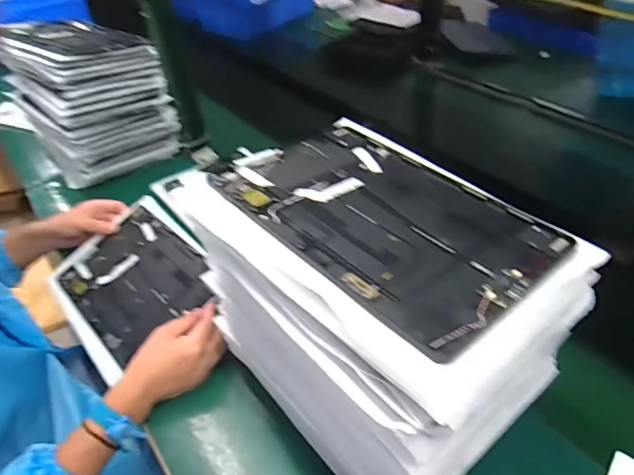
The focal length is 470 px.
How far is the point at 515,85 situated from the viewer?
1451 millimetres

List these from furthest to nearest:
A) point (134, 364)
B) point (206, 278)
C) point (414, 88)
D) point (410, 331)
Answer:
point (414, 88), point (134, 364), point (206, 278), point (410, 331)

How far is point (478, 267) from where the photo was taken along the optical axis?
1.063 feet

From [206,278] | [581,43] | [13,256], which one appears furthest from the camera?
[581,43]

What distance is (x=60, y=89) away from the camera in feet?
2.66

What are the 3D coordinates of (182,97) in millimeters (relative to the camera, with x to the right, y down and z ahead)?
(-262, -274, 933)

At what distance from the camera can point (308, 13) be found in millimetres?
1730

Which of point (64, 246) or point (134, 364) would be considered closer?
point (134, 364)

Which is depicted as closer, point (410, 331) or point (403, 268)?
point (410, 331)

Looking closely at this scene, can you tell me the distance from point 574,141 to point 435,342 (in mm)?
1083

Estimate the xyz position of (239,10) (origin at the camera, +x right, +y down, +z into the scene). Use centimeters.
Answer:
(-28.2, -83.1, 174.0)

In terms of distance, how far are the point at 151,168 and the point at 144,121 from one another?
11.6cm

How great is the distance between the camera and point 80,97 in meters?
0.83

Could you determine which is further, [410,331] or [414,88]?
[414,88]

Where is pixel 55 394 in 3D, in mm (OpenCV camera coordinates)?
(-353, 213, 652)

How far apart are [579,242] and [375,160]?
0.19 m

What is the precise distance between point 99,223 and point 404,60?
3.269 feet

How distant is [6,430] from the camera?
0.54 meters

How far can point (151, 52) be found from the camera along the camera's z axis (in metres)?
0.90

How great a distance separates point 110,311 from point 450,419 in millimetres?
542

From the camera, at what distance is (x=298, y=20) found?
5.623 ft

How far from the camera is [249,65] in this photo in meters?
1.46

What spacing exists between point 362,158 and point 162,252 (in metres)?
0.38
